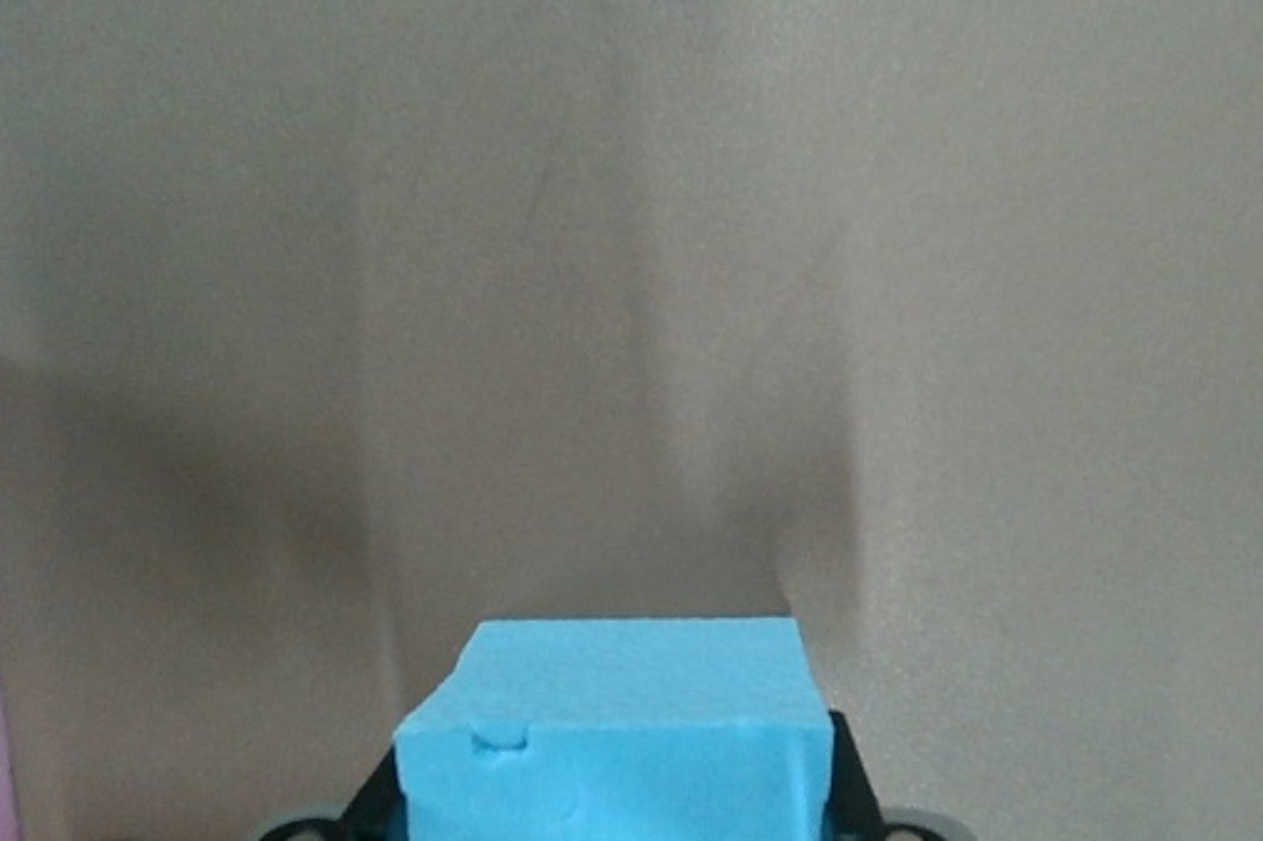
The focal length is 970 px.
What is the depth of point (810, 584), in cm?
18.1
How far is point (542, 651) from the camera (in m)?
0.16
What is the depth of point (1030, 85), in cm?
17.4
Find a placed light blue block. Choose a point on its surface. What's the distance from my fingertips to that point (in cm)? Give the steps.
Where the fingertips would meet: pixel (629, 798), depth ≈ 16.4 cm
Placed light blue block: pixel (619, 777), depth ≈ 12.5 cm
Forward = object depth − fingertip depth = 12.5 − 16.4 = -3.9 cm
Right of the fingertips ≈ 0.1 cm
Down from the fingertips ≈ -1.8 cm
Total distance = √(forward² + right² + down²) = √((-3.9)² + 0.1² + (-1.8)²) = 4.3 cm
